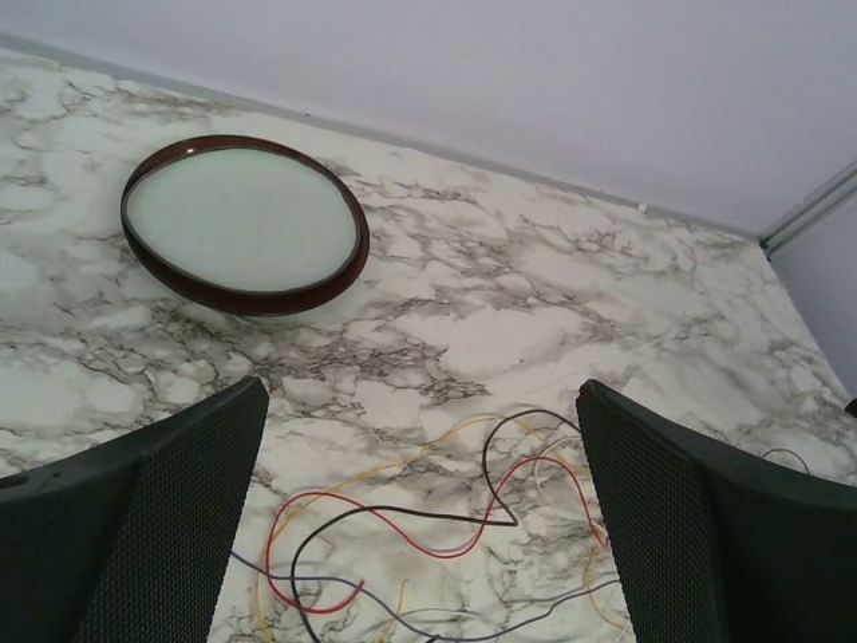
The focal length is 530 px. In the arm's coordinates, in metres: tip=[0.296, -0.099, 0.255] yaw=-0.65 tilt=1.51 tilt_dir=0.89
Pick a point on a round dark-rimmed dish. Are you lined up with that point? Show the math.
Round dark-rimmed dish: at (245, 302)
Going straight down, the gripper lands at: (272, 562)
Offset right in the image ≈ -0.054 m
Offset up in the image ≈ 0.176 m
Image right, in the arm's axes = (cos(yaw), sin(yaw)) = (cos(-0.65), sin(-0.65)) = (0.796, -0.605)
Image up, in the arm's axes = (-sin(yaw), cos(yaw)) = (0.605, 0.796)
Move = offset right * image right + offset up * image up = -0.054 * (0.796, -0.605) + 0.176 * (0.605, 0.796) = (0.063, 0.173) m
New position = tip + move = (0.296, -0.099) + (0.063, 0.173) = (0.359, 0.074) m
Distance to move = sqrt(0.063^2 + 0.173^2) = 0.184 m
Lined up (within 0.02 m)? 0.184 >= 0.02, so no
